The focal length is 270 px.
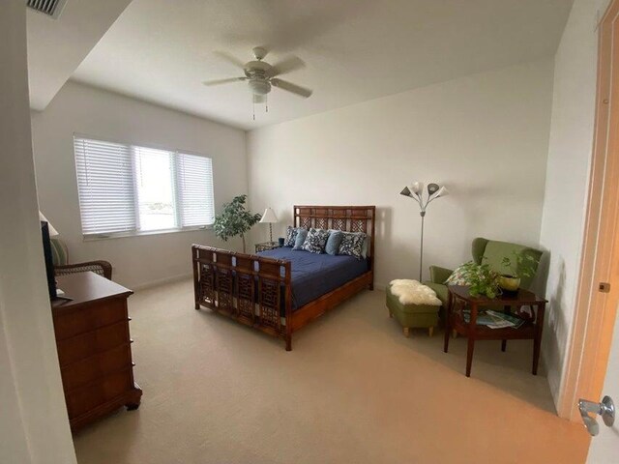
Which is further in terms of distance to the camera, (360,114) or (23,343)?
(360,114)

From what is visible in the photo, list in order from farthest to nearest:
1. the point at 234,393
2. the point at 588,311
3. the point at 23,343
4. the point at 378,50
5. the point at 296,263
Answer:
the point at 296,263
the point at 378,50
the point at 234,393
the point at 588,311
the point at 23,343

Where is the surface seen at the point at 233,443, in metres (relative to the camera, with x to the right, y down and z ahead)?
(-0.45, 1.27, 1.59)

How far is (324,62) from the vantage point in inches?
112

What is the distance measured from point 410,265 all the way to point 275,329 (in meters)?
2.22

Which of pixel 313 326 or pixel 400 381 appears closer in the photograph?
pixel 400 381

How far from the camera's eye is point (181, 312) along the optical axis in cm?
335

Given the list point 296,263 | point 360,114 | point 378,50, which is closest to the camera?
point 378,50

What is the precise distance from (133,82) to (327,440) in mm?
4309

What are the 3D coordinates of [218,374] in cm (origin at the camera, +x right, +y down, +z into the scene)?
(-76, 118, 220)

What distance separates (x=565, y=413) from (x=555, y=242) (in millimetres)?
1303

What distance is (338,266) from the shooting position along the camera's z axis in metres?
3.36

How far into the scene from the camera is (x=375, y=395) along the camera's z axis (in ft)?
6.43

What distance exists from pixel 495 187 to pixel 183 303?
13.9ft

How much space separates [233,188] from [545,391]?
211 inches

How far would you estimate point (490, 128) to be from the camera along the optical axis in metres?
3.12

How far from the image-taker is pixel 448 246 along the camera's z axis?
3.52 metres

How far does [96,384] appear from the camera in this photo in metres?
1.67

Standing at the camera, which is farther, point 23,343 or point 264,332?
point 264,332

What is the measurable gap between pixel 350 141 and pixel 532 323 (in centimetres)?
321

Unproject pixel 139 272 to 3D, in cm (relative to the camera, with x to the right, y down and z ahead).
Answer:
(-267, 63, 419)

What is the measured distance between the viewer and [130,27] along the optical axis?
2262mm

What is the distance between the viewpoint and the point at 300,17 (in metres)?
2.17
